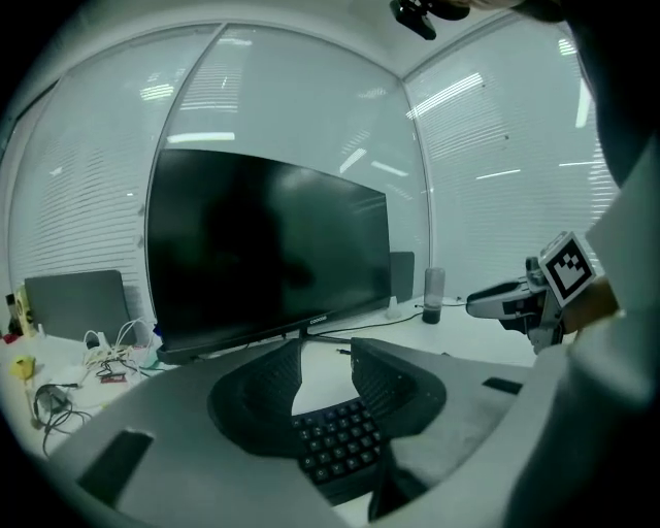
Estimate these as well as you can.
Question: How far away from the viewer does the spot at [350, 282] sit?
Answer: Roughly 404 millimeters.

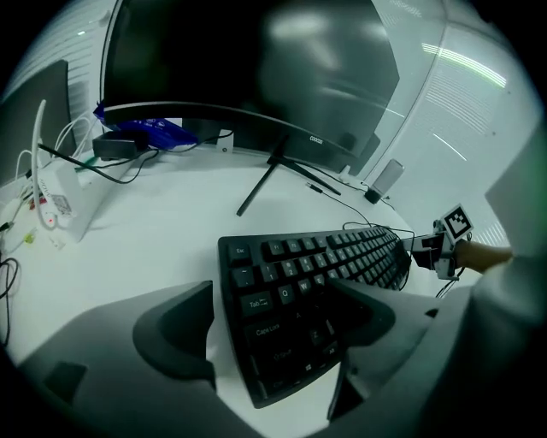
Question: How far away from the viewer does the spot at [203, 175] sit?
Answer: Roughly 208 millimeters.

